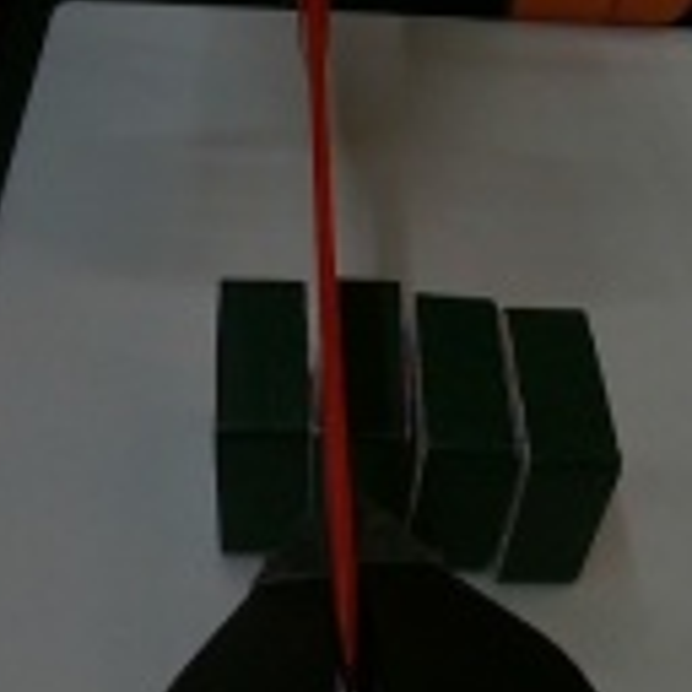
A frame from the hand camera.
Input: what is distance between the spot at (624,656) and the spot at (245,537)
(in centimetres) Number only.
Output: 8.5
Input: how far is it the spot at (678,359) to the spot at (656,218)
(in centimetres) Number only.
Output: 4.5
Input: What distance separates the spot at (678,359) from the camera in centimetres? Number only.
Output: 23.2
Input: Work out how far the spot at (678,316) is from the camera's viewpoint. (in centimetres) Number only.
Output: 24.1
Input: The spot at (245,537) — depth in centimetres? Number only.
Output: 18.2
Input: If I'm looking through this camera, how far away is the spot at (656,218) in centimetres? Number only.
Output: 26.3
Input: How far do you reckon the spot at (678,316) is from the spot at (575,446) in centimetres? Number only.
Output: 9.2
